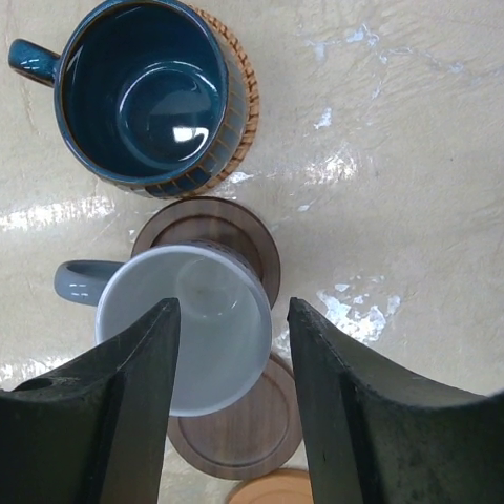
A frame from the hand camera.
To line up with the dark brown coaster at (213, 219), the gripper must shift left.
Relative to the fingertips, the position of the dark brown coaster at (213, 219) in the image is higher.
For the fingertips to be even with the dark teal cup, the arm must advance 13.0 cm.
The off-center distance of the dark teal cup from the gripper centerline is 4.7 cm left.
